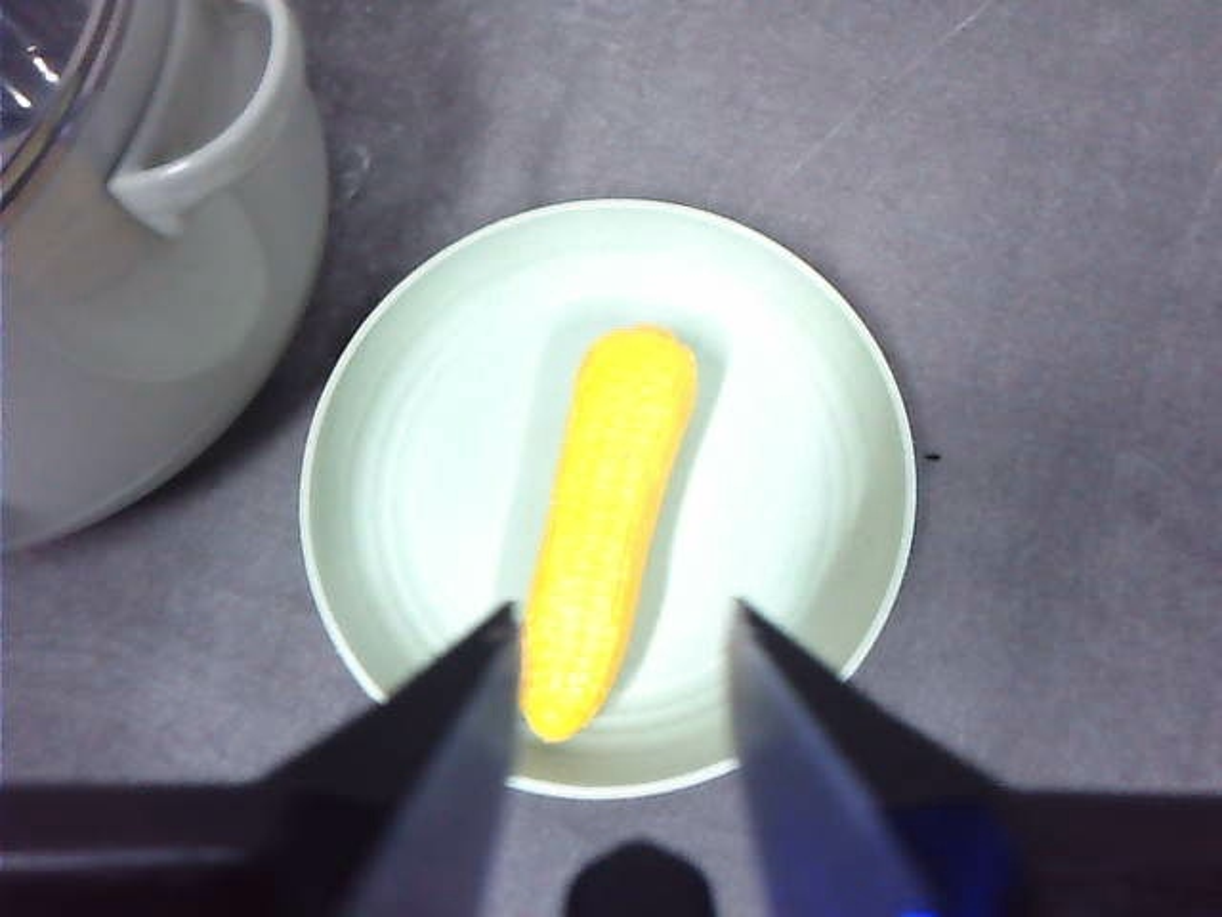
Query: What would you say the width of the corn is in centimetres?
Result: 3.6
